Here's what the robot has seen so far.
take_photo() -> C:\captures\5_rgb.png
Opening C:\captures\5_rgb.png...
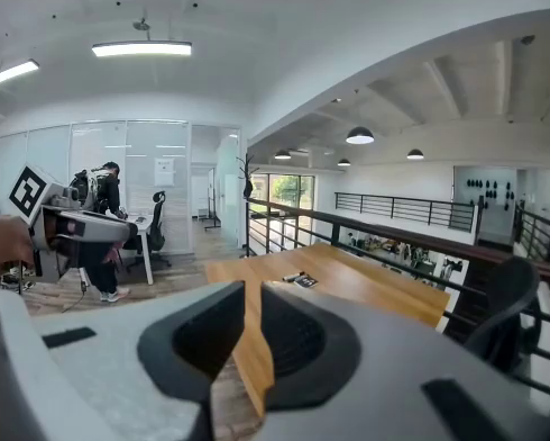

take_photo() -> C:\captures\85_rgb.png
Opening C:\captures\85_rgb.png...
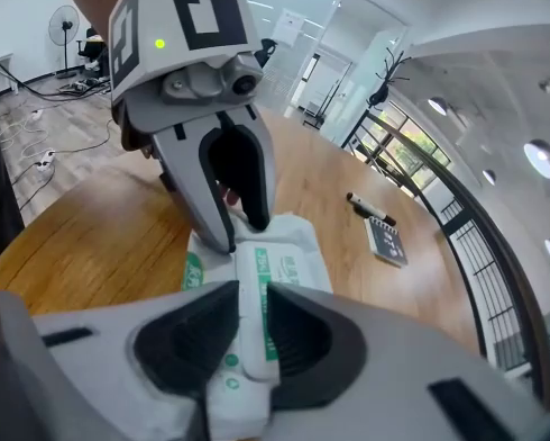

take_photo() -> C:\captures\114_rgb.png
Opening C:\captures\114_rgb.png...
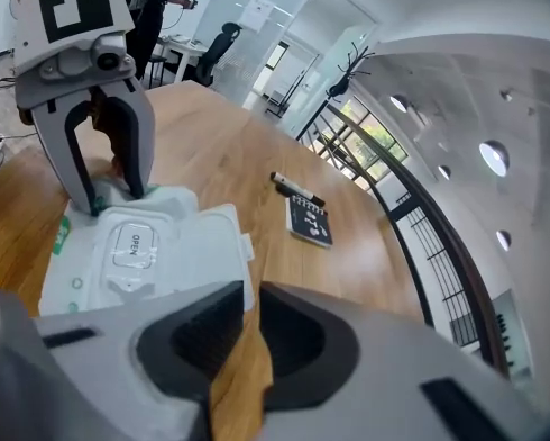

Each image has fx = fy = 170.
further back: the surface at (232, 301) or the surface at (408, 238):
surface at (408, 238)
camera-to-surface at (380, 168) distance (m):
6.2
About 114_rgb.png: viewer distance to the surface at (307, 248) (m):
0.3
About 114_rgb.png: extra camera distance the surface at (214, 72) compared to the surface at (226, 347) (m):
1.7
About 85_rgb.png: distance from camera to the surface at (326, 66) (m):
3.3
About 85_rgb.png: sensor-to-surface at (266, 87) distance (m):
2.0
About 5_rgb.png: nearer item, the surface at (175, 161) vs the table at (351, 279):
table at (351, 279)
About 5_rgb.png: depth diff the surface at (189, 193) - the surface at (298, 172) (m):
-4.2
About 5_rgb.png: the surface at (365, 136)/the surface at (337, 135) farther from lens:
surface at (337, 135)
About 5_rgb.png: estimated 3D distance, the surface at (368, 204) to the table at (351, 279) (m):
7.4
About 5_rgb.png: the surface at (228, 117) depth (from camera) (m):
2.6
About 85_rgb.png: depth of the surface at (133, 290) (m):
0.1
